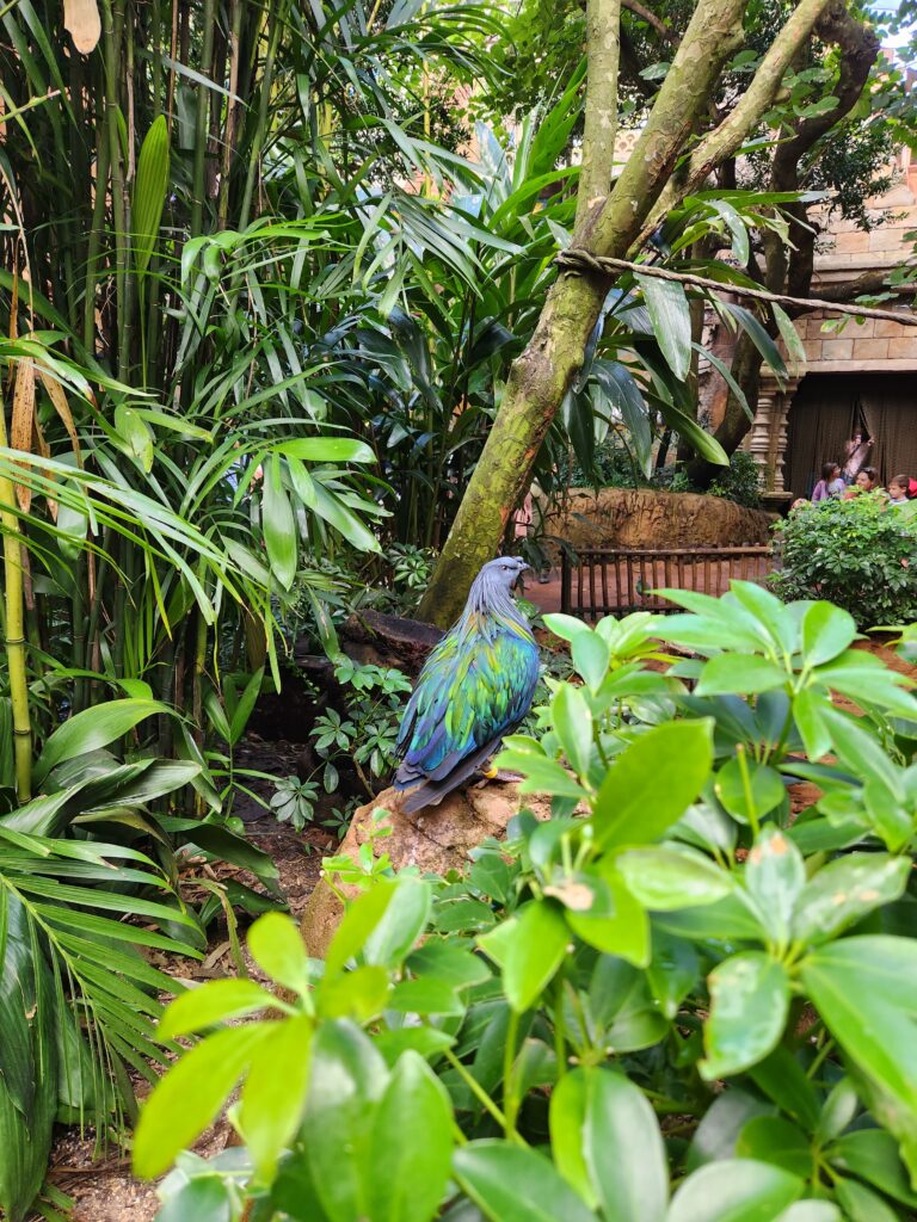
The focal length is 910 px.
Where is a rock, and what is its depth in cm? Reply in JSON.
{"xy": [419, 841], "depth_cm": 108.7}
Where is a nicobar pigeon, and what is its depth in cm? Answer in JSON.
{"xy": [468, 691], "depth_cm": 108.3}
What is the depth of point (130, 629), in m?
1.00
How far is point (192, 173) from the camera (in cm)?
102.9
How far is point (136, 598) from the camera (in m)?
1.00
